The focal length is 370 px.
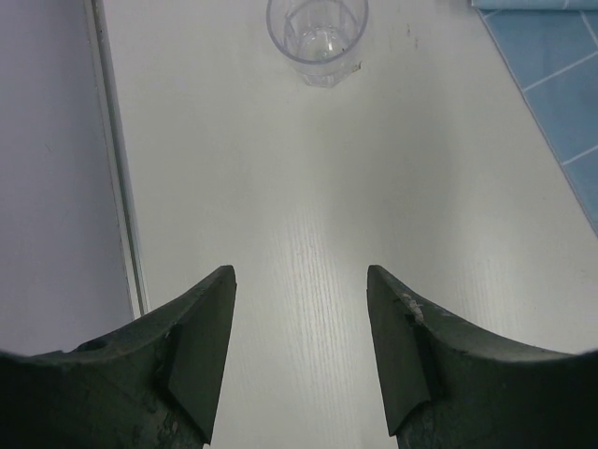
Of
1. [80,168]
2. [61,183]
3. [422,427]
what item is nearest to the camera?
[422,427]

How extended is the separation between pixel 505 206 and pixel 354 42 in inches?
8.66

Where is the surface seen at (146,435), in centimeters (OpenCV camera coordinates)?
(-3.0, 4.1, 6.9)

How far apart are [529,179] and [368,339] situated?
23.0 centimetres

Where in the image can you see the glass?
[317, 28]

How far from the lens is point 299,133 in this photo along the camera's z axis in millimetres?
387

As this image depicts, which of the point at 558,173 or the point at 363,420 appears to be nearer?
the point at 558,173

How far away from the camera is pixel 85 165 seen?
0.42 metres

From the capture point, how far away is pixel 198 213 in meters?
0.40

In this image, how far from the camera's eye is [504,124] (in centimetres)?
36.2

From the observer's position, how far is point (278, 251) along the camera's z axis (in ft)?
1.30

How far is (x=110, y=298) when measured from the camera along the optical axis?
43.1cm

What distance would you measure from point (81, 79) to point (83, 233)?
184 millimetres

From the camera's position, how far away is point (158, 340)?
76mm

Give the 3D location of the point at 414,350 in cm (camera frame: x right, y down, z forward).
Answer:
(2.5, 2.9, 8.4)

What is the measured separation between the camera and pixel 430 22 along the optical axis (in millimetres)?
367

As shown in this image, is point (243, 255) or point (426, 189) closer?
point (426, 189)

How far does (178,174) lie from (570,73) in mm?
414
